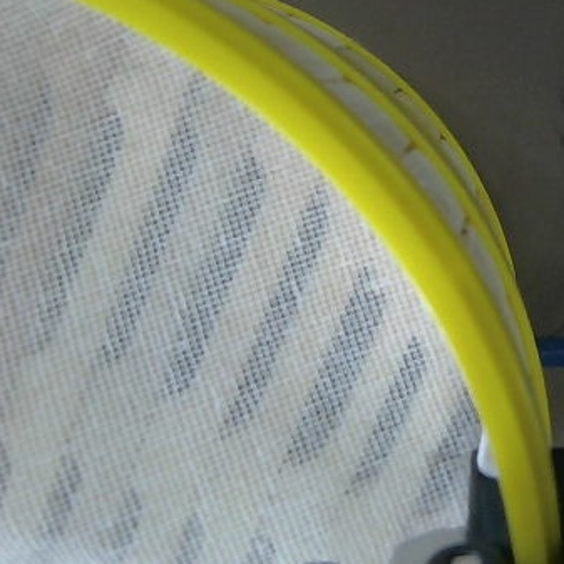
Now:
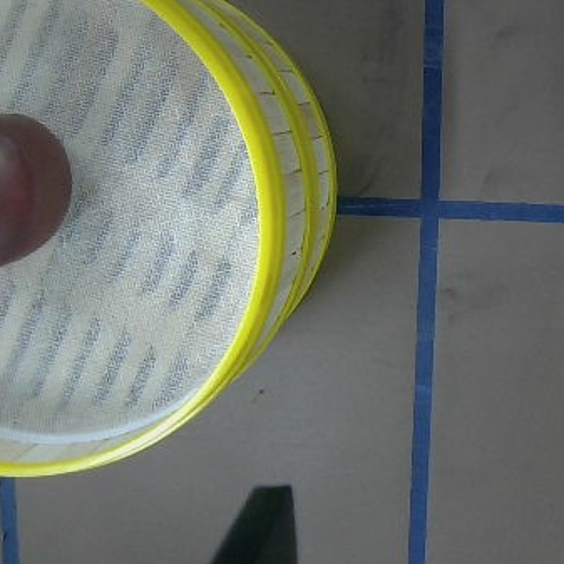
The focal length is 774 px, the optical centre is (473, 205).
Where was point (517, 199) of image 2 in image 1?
out of view
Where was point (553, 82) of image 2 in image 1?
out of view
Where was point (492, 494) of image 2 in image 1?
out of view
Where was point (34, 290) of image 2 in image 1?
out of view
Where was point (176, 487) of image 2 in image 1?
out of view
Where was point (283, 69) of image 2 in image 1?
[440, 141]
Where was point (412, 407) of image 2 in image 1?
out of view
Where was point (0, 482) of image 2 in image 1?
out of view
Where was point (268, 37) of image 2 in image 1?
[396, 77]
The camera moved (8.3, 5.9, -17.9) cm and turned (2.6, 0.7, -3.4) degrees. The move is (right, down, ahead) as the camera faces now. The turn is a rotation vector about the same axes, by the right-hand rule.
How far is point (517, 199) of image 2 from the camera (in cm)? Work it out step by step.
Match in image 1: out of view, so can't triangulate
Estimated depth ≈ 42.2 cm
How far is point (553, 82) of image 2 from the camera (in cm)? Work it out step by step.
Match in image 1: out of view, so can't triangulate
Estimated depth ≈ 41.2 cm
